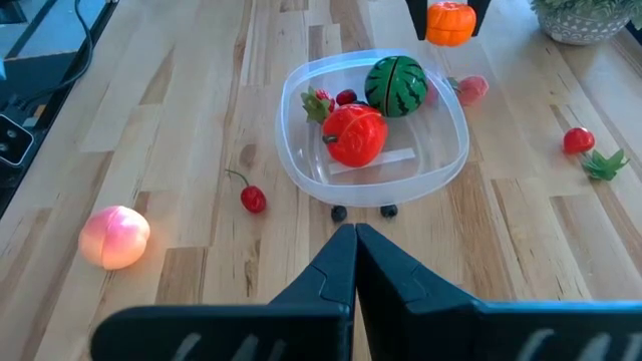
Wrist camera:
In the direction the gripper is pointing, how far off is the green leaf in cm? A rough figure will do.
Approx. 20 centimeters.

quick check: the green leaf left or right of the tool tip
Right.

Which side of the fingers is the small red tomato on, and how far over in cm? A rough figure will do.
Right 23 centimeters.

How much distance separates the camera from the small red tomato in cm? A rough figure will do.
Approx. 32 centimeters.

